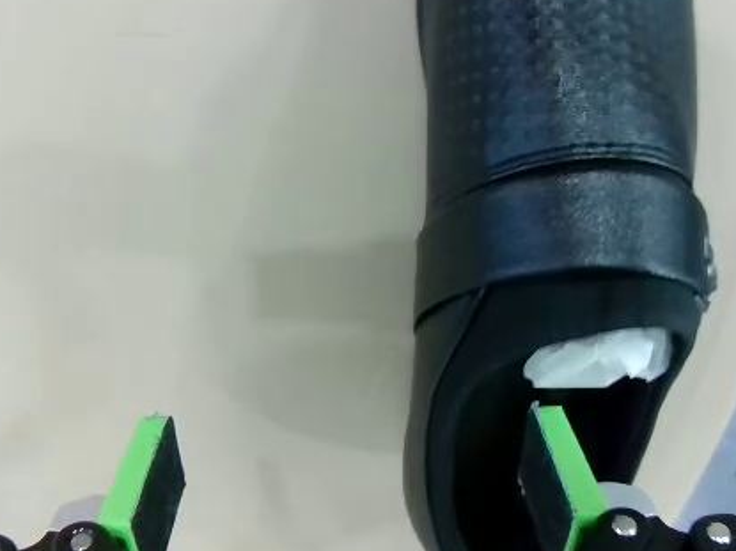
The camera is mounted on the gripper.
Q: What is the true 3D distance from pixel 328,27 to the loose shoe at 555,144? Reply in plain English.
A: It's about 9.4 cm.
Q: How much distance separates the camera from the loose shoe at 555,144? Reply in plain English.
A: Its depth is about 13.2 cm.
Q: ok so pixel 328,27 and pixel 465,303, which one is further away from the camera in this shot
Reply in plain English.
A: That's pixel 328,27.
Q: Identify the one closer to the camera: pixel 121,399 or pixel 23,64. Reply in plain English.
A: I'd say pixel 23,64.
